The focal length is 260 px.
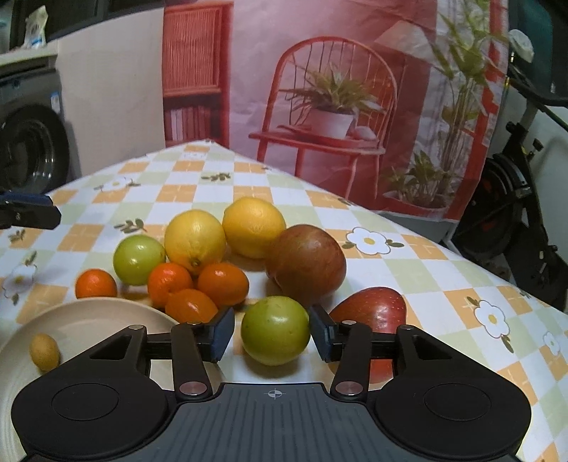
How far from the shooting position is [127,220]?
30.3 cm

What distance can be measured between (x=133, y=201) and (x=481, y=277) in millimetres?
491

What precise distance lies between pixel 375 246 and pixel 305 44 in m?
0.662

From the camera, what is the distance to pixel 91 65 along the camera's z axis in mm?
754

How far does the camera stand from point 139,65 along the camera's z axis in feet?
2.654

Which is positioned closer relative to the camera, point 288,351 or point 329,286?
point 288,351

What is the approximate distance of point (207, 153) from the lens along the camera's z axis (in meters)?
0.514

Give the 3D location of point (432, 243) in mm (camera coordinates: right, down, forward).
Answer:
(227, -8, 325)

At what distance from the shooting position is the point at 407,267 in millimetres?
274

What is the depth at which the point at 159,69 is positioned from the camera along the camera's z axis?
833 mm

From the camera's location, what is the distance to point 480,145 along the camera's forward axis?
0.769 meters

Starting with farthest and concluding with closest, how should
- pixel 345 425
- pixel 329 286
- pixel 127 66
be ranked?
pixel 127 66 > pixel 329 286 > pixel 345 425

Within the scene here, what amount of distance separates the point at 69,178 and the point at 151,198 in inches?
42.75

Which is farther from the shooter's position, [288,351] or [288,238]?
[288,238]

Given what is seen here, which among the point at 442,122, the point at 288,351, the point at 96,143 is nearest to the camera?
the point at 288,351

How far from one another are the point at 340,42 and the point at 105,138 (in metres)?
1.057

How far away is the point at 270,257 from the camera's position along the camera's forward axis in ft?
0.707

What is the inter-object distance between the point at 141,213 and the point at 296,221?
0.203m

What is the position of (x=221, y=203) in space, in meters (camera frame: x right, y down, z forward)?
(-0.068, -0.060, 0.348)

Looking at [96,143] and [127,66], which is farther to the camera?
[96,143]

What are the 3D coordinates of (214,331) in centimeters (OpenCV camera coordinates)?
(-2.3, 3.4, 10.3)

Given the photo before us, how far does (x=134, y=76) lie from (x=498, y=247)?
1.734m

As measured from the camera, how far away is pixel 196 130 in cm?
74.4
